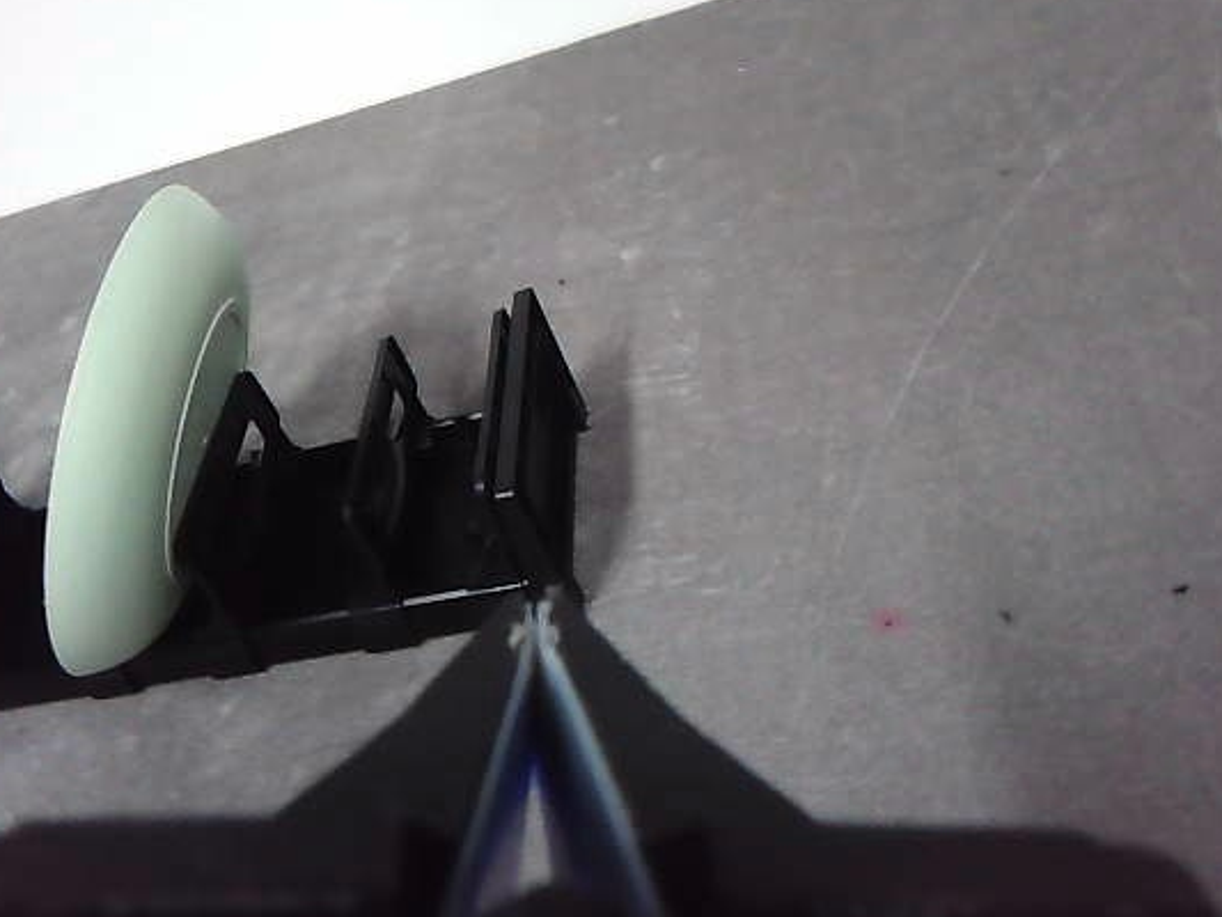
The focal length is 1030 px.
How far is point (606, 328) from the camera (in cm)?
52.4
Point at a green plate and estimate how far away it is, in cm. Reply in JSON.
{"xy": [147, 427], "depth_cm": 34.6}
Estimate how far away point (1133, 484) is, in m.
0.36
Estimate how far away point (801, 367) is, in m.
0.46
